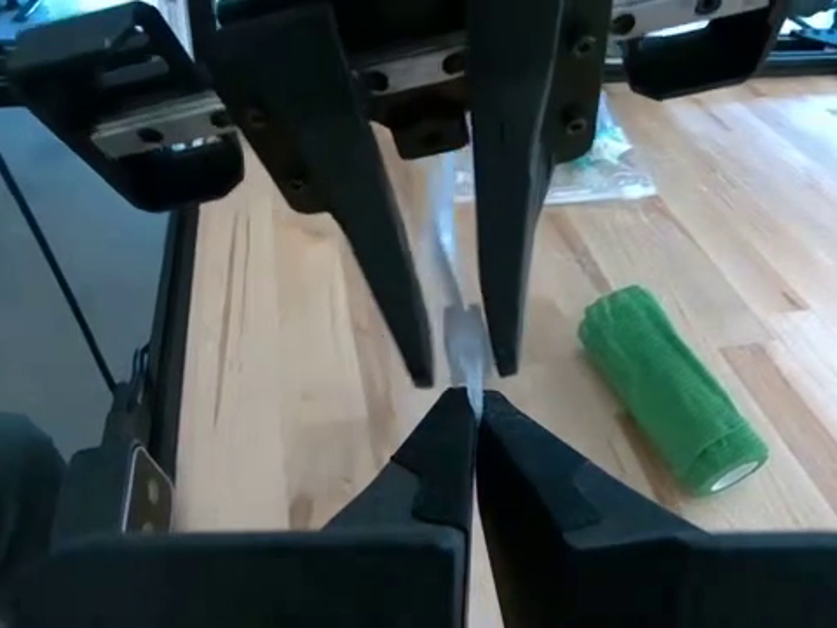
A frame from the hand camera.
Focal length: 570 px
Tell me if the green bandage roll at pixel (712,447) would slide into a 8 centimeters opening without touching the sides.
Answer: Yep
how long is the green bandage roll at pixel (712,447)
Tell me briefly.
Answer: Physically, the green bandage roll at pixel (712,447) is about 11.4 centimeters in length.
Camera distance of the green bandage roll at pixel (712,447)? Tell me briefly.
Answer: The green bandage roll at pixel (712,447) sits 25.9 centimeters from the camera.
